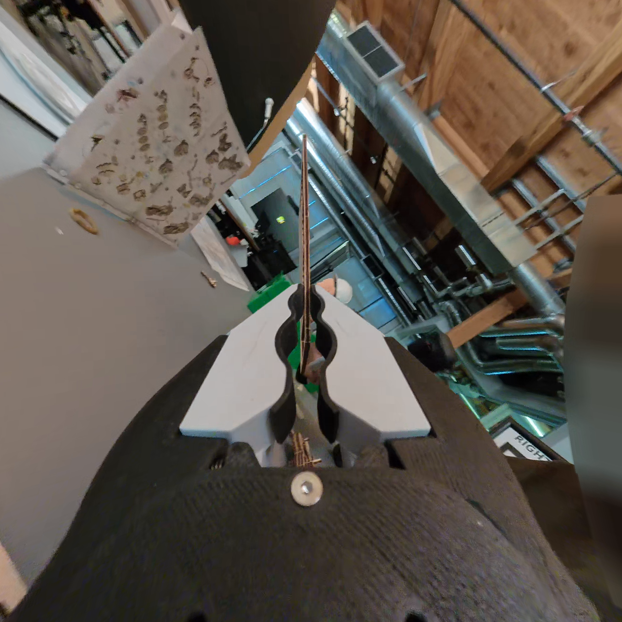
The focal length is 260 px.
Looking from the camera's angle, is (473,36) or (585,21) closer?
(585,21)

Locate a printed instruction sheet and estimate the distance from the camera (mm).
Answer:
[151,158], 250 mm

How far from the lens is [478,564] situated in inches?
1.63

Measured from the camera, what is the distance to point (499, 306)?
9.419ft

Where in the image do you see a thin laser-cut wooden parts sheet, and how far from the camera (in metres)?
(304, 215), 0.169 metres

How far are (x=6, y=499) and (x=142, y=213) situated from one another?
0.926 feet

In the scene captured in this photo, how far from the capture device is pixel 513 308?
282.8cm

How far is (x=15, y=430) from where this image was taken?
0.095 meters

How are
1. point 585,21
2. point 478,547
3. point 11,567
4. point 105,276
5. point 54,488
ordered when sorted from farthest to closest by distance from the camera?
1. point 585,21
2. point 105,276
3. point 54,488
4. point 11,567
5. point 478,547

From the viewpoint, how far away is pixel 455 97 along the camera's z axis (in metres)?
2.876

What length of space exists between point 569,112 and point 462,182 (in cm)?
92.8

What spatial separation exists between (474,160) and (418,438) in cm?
398.4

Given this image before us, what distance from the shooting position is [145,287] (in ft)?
0.769

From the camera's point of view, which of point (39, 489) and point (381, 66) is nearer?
point (39, 489)

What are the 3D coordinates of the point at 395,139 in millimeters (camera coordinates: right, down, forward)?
(914, -1868, 2837)

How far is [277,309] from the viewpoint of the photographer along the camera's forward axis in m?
0.109

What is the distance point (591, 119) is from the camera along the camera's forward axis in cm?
200.7

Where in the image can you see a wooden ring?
[83,220]

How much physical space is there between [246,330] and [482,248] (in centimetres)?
312.1

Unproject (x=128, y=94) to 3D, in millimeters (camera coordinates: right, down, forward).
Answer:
(-141, -167, 201)
